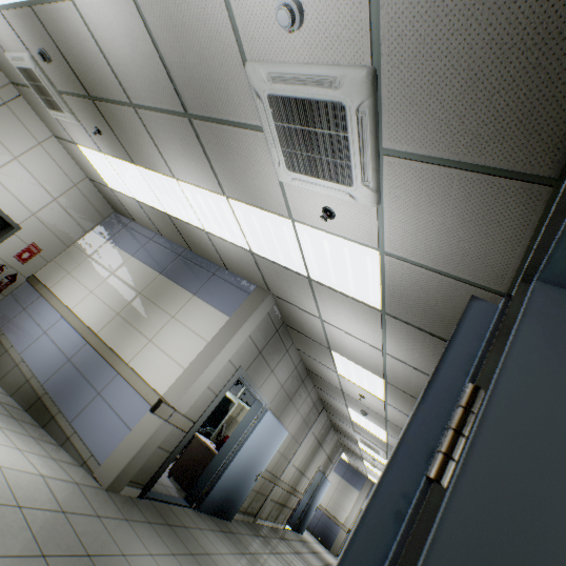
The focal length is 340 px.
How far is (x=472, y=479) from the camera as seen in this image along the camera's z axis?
508mm

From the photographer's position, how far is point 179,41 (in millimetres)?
2508

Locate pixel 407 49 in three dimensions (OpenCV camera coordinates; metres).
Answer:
(0.62, -1.16, 1.59)

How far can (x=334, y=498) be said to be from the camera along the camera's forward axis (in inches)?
637

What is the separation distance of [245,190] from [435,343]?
256 centimetres

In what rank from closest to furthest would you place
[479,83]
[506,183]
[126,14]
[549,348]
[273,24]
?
1. [549,348]
2. [479,83]
3. [506,183]
4. [273,24]
5. [126,14]

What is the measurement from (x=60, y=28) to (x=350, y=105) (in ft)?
11.5

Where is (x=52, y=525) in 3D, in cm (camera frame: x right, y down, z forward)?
(-193, 202, 299)

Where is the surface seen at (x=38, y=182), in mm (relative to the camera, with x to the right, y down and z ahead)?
(-4862, -2024, 6686)

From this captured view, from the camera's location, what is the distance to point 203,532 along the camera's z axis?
5550mm

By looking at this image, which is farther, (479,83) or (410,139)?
(410,139)

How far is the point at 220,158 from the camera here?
340 centimetres

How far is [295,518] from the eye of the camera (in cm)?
1255

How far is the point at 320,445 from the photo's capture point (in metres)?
11.3

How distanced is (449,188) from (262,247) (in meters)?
2.69

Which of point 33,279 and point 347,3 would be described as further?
point 33,279

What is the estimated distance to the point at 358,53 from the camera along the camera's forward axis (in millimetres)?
1747

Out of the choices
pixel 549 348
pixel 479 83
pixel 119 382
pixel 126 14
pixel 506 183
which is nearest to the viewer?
pixel 549 348

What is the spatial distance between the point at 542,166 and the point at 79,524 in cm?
455

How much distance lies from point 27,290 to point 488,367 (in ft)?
28.0

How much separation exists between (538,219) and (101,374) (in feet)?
18.9

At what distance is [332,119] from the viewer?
2.11 m

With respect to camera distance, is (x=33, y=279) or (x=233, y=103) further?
(x=33, y=279)
